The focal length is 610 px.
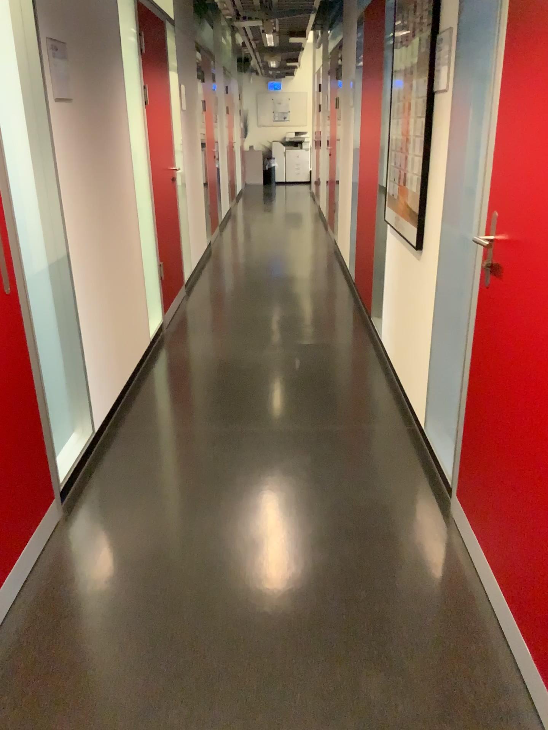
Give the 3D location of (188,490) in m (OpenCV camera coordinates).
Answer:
(-0.35, 0.55, 2.51)

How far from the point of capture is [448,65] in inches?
93.3

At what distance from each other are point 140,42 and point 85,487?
9.12ft

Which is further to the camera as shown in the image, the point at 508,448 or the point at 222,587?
the point at 222,587

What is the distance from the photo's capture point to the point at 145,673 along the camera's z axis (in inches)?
65.6

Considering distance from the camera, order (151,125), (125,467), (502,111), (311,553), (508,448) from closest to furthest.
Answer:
(502,111) → (508,448) → (311,553) → (125,467) → (151,125)

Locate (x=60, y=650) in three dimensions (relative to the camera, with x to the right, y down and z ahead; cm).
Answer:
(-61, 84, 175)

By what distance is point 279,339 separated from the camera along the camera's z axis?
4.24 meters

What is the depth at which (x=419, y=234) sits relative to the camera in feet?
8.93

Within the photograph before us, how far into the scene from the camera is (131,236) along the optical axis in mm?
3453

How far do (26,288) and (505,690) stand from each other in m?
1.87

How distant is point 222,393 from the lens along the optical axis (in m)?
3.40

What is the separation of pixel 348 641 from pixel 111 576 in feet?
2.64

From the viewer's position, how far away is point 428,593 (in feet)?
6.34

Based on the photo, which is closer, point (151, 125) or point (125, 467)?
point (125, 467)

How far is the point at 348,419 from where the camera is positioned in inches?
122

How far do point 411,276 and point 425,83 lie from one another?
87cm

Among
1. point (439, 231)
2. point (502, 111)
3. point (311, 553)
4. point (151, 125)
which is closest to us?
point (502, 111)

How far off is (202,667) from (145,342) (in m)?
2.46

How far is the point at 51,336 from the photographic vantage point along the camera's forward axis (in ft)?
7.81

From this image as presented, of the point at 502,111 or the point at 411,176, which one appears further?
the point at 411,176

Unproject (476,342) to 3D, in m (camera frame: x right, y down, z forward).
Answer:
(0.62, -0.05, 1.85)

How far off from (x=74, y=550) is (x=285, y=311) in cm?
303
